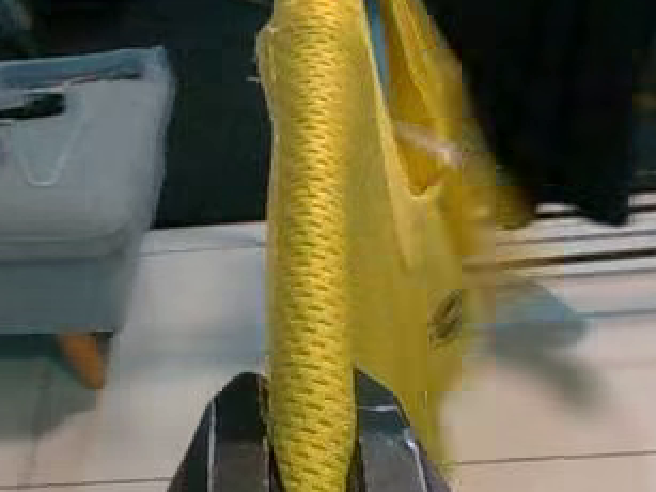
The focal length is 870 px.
1. Depth estimate for the surface at [340, 187], please. [m]
0.092 m
2. If you measured straight from the yellow fabric at [313, 268] to the surface at [338, 401] with a ruler, what would you get in m?
0.013 m
3. Could you tell me how far apart the surface at [289, 187] and the surface at [340, 187] really are in m?
0.005 m
